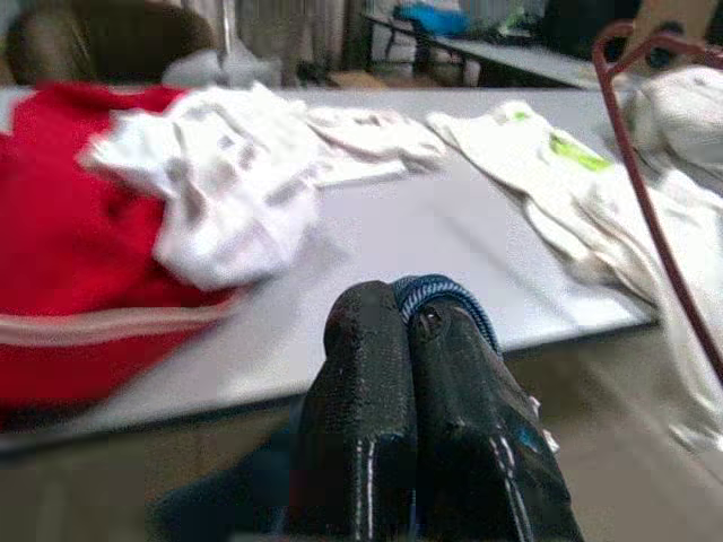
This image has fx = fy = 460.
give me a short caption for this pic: black gripper over a table with cloth items
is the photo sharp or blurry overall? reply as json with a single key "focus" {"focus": "blurry"}
From where the camera stands, is the spot at (124, 233) or the spot at (442, 416) closer? the spot at (442, 416)
Which has more distance from the camera: the spot at (351, 143) or the blue hem at (441, 295)? the spot at (351, 143)
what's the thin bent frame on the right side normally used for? hanging up clothes
